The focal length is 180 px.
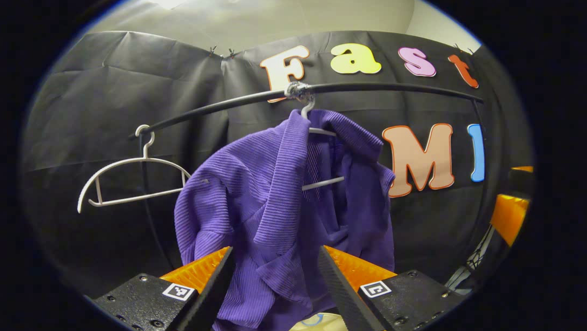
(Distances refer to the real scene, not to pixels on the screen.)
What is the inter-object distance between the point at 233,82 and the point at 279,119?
0.408 metres

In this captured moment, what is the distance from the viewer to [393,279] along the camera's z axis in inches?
2.50

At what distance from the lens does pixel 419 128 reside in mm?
509

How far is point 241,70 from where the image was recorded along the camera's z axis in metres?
0.791

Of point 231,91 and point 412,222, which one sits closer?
point 412,222

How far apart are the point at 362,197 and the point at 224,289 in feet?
0.806

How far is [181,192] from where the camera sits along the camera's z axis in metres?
0.146

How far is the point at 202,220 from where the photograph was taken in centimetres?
15.2

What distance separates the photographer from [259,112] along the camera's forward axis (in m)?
0.735

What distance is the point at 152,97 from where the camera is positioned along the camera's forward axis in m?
0.428

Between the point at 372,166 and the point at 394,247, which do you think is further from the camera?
the point at 394,247

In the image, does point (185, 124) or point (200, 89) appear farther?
point (200, 89)

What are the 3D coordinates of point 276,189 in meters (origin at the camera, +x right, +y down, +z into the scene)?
(-0.016, 0.027, 0.169)

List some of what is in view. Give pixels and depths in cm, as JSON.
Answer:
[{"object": "black rail", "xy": [388, 88], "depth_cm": 23.5}]

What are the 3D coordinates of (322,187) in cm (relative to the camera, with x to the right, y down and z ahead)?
(5.0, 4.2, 29.1)

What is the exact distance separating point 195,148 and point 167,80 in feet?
1.203

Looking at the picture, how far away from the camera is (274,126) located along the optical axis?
71.1 cm

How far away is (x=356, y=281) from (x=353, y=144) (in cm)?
20.5
